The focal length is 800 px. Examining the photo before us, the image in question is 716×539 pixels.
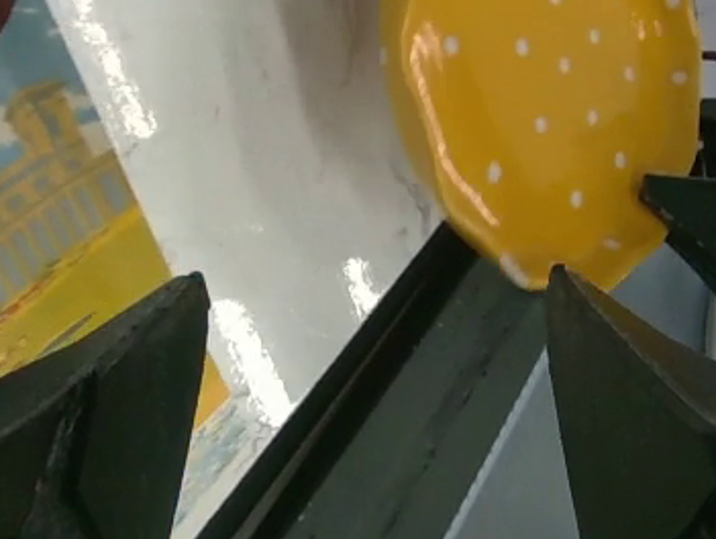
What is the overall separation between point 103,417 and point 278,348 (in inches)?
8.64

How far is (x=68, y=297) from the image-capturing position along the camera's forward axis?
0.205 meters

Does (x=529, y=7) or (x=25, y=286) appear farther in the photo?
(x=529, y=7)

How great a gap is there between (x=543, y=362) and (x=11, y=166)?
41.2 centimetres

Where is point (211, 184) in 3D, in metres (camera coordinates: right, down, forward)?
(-0.050, -0.029, 0.272)

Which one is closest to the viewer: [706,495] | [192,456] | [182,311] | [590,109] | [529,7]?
[706,495]

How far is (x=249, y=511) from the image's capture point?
1.045 ft

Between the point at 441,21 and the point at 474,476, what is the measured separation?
287mm

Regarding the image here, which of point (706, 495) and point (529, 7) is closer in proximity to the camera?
point (706, 495)

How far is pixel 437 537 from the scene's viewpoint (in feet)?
1.445

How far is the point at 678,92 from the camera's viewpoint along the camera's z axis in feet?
1.167

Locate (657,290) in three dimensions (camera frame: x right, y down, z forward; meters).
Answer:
(0.285, 0.020, 0.755)

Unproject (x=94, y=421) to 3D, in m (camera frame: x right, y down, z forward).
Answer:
(-0.030, 0.017, 0.094)

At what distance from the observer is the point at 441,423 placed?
42.8 cm

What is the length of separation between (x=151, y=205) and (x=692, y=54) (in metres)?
0.250

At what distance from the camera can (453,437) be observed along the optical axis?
1.449ft

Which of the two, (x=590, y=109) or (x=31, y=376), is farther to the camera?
(x=590, y=109)

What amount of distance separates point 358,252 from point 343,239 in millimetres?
13

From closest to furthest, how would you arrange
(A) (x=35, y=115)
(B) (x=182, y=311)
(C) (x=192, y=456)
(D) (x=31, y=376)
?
(D) (x=31, y=376) < (B) (x=182, y=311) < (A) (x=35, y=115) < (C) (x=192, y=456)

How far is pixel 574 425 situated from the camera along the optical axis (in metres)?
0.126

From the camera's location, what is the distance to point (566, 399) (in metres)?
0.130

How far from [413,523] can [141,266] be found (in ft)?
0.817

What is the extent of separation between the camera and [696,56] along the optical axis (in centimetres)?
35.1
